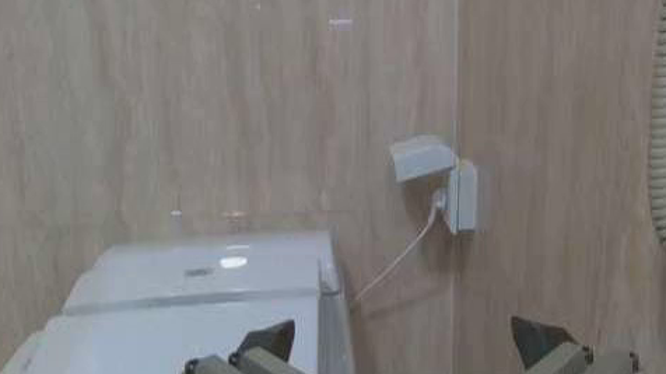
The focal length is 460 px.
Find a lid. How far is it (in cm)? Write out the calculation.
Pixel: (210, 271)
Edges: (77, 282), (334, 259)
Size in the image = sqrt((334 - 77)^2 + (282 - 259)^2) = 258 px
Real size: about 39.7 cm
Distance = focal length * real size / size in the image = 460 * 39.7 / 258 = 70.8 cm
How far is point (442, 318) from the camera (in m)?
1.02
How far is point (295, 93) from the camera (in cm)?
92.5
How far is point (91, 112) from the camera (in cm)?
88.5
